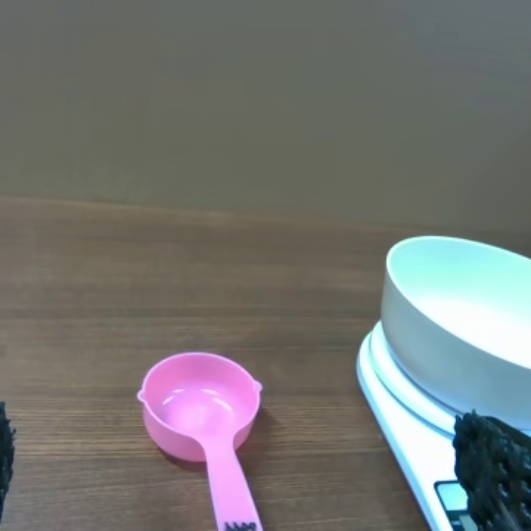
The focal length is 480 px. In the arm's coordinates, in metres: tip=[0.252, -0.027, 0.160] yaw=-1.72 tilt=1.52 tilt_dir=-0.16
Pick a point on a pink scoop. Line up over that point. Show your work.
Pink scoop: pixel (201, 393)
Going straight down, the gripper lands: below the image
Offset right in the image ≈ -0.006 m
Offset up in the image ≈ 0.181 m
Image right, in the arm's axes = (cos(yaw), sin(yaw)) = (cos(-1.72), sin(-1.72)) = (-0.149, -0.989)
Image up, in the arm's axes = (-sin(yaw), cos(yaw)) = (0.989, -0.149)
Move = offset right × image right + offset up × image up = -0.006 × (-0.149, -0.989) + 0.181 × (0.989, -0.149) = (0.180, -0.021) m
New position = tip + move = (0.252, -0.027) + (0.180, -0.021) = (0.432, -0.048) m
Length of the move = √(0.180² + (-0.021)²) = 0.181 m
Lined up before moving (within 0.02 m)? 0.181 ≥ 0.02, so no
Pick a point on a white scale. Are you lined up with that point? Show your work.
White scale: pixel (416, 419)
Going straight down, the gripper lands: below the image
Offset right in the image ≈ 0.138 m
Offset up in the image ≈ 0.161 m
Image right, in the arm's axes = (cos(yaw), sin(yaw)) = (cos(-1.72), sin(-1.72)) = (-0.149, -0.989)
Image up, in the arm's axes = (-sin(yaw), cos(yaw)) = (0.989, -0.149)
Move = offset right × image right + offset up × image up = 0.138 × (-0.149, -0.989) + 0.161 × (0.989, -0.149) = (0.139, -0.160) m
New position = tip + move = (0.252, -0.027) + (0.139, -0.160) = (0.391, -0.187) m
Length of the move = √(0.139² + (-0.160)²) = 0.212 m
Lined up (within 0.02 m)? 0.212 ≥ 0.02, so no
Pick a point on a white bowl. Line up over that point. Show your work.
White bowl: pixel (518, 347)
Going straight down, the gripper lands: below the image
Offset right in the image ≈ 0.242 m
Offset up in the image ≈ 0.235 m
Image right, in the arm's axes = (cos(yaw), sin(yaw)) = (cos(-1.72), sin(-1.72)) = (-0.149, -0.989)
Image up, in the arm's axes = (-sin(yaw), cos(yaw)) = (0.989, -0.149)
Move = offset right × image right + offset up × image up = 0.242 × (-0.149, -0.989) + 0.235 × (0.989, -0.149) = (0.196, -0.274) m
New position = tip + move = (0.252, -0.027) + (0.196, -0.274) = (0.448, -0.301) m
Length of the move = √(0.196² + (-0.274)²) = 0.337 m
Lined up before moving (within 0.02 m)? 0.337 ≥ 0.02, so no
